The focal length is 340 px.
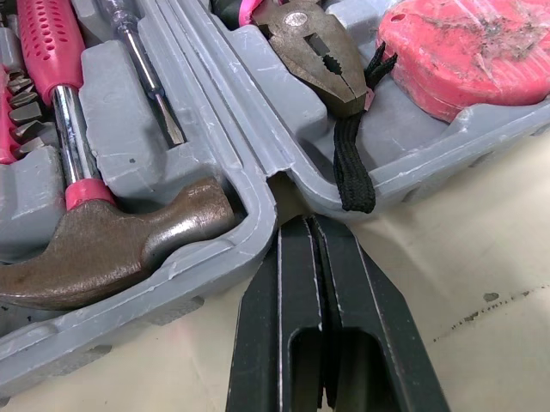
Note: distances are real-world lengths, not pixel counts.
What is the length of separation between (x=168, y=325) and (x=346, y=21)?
0.403 ft

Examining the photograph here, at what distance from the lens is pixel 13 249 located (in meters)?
0.097

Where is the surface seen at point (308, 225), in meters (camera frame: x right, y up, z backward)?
(0.010, -0.006, -0.097)

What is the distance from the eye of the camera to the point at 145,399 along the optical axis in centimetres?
9.0

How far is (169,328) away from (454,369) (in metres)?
0.079

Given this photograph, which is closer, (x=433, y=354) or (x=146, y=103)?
(x=433, y=354)

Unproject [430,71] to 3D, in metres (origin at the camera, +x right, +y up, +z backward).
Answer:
(0.050, 0.042, -0.104)

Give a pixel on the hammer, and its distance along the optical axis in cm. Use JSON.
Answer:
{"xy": [111, 250], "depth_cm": 8.6}

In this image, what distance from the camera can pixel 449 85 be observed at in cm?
10.1

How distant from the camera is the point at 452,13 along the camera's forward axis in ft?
0.366

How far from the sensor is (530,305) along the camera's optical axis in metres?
0.094

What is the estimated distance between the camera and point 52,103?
0.388ft

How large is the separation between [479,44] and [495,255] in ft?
0.219

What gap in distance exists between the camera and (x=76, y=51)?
0.129 m

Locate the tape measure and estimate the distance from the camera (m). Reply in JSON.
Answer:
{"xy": [464, 43], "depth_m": 0.106}

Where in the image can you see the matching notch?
[286,194]

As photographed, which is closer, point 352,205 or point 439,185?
point 352,205

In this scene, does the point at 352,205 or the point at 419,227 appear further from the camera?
the point at 419,227

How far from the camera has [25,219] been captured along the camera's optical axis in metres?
0.096

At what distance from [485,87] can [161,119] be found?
10.3 centimetres
